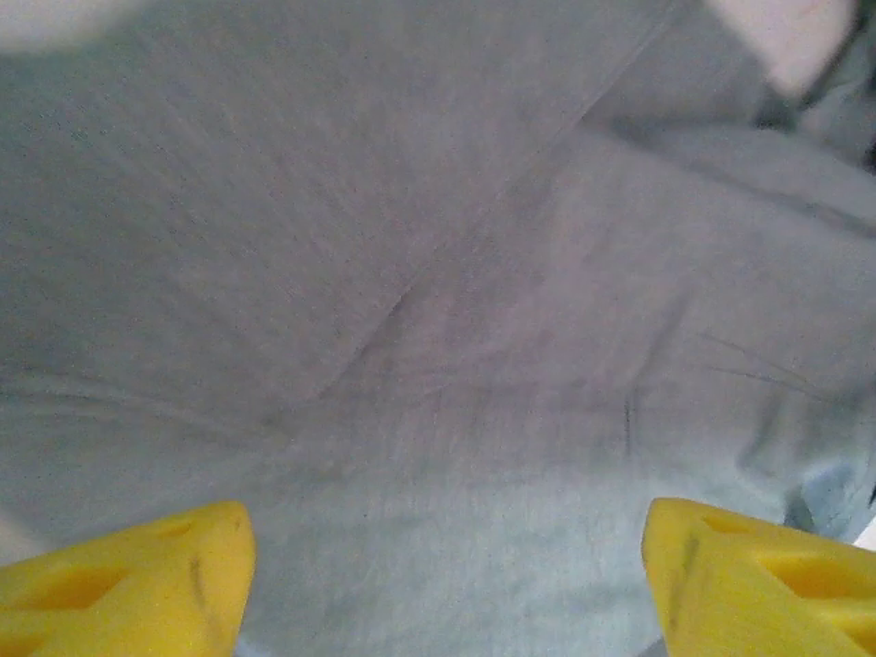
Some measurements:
**the grey cloth at (336, 277) relative to the jaws, all three axes please**
Left 0.037m, up 0.009m and forward 0.100m

